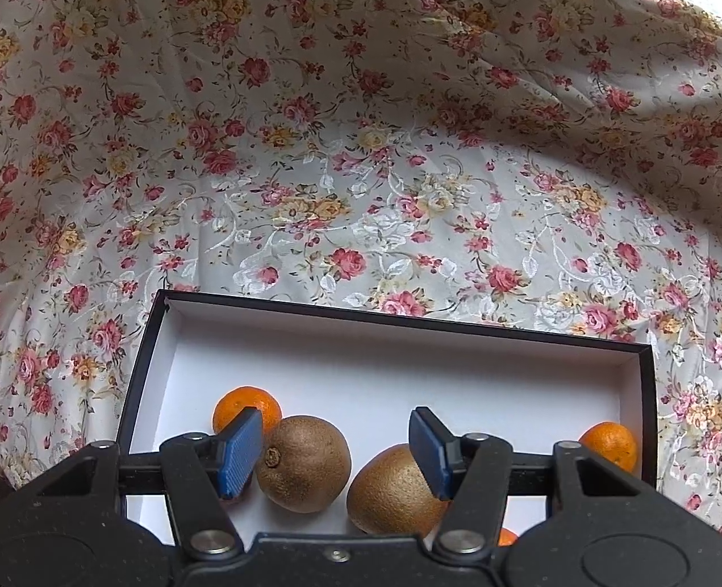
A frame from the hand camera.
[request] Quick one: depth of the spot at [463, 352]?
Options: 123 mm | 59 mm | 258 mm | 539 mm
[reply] 258 mm
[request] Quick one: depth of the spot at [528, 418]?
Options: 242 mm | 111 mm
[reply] 242 mm
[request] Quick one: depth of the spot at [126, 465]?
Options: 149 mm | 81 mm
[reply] 81 mm
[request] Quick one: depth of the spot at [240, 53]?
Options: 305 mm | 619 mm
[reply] 305 mm
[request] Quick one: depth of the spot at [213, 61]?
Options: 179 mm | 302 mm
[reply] 302 mm
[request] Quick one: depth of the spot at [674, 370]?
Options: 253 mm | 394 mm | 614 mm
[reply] 253 mm
